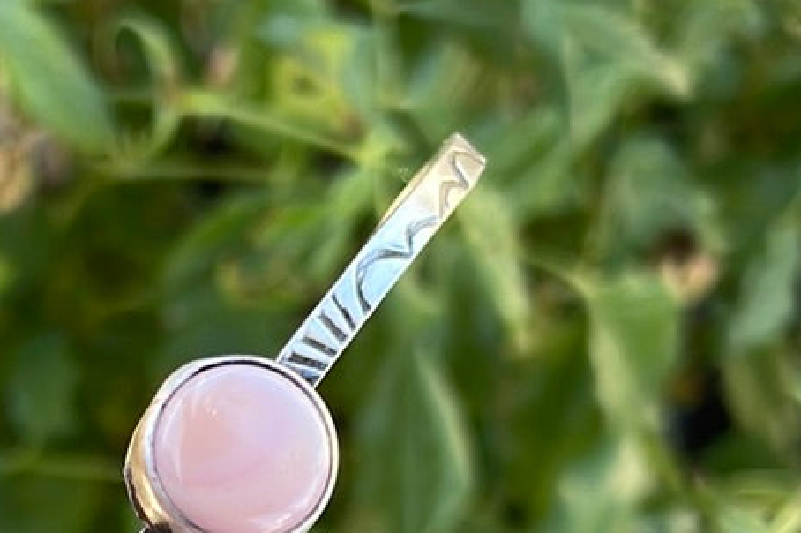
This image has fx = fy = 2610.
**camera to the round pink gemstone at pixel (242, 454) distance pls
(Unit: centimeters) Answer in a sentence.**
Seen from the camera, the round pink gemstone at pixel (242, 454) lies at a depth of 16.5 cm.

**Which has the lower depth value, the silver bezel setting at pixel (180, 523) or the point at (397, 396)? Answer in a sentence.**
Between the silver bezel setting at pixel (180, 523) and the point at (397, 396), the one more in the foreground is the silver bezel setting at pixel (180, 523).

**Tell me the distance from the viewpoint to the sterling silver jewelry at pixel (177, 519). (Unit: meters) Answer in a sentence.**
The depth of the sterling silver jewelry at pixel (177, 519) is 0.164 m.

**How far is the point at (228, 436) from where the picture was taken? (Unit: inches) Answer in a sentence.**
The z-distance from the camera to the point at (228, 436) is 6.5 in.

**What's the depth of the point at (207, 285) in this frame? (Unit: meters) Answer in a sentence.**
From where the picture was taken, the point at (207, 285) is about 0.241 m away.

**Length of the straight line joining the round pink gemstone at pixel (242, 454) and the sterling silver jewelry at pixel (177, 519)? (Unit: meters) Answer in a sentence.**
Going straight from the round pink gemstone at pixel (242, 454) to the sterling silver jewelry at pixel (177, 519) covers 0.006 m.

